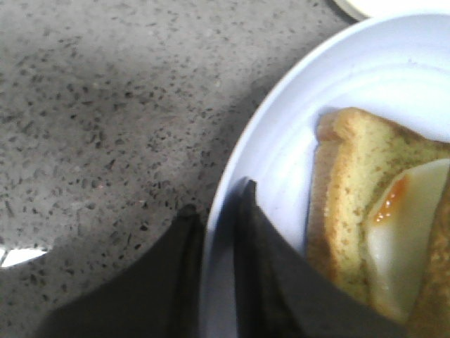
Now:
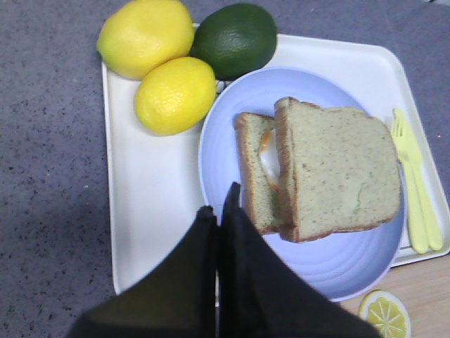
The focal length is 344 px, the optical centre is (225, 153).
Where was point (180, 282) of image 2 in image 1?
on the gripper
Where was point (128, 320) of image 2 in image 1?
on the gripper
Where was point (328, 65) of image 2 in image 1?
out of view
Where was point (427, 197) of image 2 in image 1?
out of view
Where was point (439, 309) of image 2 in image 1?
out of view
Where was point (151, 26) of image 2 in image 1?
out of view
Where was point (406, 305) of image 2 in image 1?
out of view
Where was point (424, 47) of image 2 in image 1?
out of view
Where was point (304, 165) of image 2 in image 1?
out of view
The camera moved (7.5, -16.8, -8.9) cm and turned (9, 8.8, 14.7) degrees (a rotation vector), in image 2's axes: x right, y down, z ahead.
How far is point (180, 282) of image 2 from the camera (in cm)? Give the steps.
In image 1: it moves with the camera, so can't triangulate
Depth ≈ 7.3 cm
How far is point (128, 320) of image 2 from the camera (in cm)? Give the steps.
In image 1: it moves with the camera, so can't triangulate
Depth ≈ 5.7 cm
